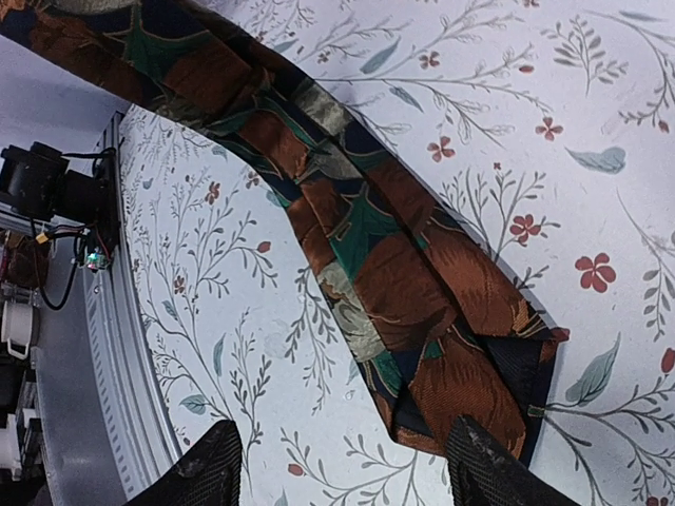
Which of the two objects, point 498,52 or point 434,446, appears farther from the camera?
point 498,52

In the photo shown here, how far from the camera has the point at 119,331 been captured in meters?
0.316

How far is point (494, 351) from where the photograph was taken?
0.133 meters

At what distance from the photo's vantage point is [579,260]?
12.2cm

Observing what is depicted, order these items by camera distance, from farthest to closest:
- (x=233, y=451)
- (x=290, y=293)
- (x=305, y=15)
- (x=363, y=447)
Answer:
1. (x=305, y=15)
2. (x=290, y=293)
3. (x=363, y=447)
4. (x=233, y=451)

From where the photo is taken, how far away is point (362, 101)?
20.5 cm

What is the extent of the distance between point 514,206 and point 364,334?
0.090 m

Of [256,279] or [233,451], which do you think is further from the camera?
[256,279]

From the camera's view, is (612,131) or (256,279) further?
(256,279)

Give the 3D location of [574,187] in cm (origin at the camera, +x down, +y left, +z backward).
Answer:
(-2.7, -10.0, -12.9)

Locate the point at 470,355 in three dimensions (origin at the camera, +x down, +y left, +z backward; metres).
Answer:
(0.042, -0.053, -0.133)

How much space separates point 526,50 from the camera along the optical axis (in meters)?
0.152

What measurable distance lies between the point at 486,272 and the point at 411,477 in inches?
3.80

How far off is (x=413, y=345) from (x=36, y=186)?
1.401ft

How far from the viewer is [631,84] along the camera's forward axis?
4.66 inches

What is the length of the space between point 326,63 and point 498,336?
0.209 meters

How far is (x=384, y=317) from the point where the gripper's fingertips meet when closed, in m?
0.068

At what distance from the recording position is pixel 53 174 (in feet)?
1.064

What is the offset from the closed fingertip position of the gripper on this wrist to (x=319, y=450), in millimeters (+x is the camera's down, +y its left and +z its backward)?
(50, 12, -72)

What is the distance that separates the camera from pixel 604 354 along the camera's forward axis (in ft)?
0.355

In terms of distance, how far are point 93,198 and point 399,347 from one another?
425 millimetres

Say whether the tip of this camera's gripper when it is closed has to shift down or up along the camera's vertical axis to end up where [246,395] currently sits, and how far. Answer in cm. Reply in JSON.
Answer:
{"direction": "down", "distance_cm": 3.5}

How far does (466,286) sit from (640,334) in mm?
77

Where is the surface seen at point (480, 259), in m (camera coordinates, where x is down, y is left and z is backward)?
(0.004, -0.058, -0.141)

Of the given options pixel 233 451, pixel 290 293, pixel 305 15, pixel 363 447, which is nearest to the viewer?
pixel 233 451

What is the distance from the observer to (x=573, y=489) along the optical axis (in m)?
0.099

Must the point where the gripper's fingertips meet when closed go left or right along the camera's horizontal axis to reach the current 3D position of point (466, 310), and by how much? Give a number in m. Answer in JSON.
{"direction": "right", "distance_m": 0.051}
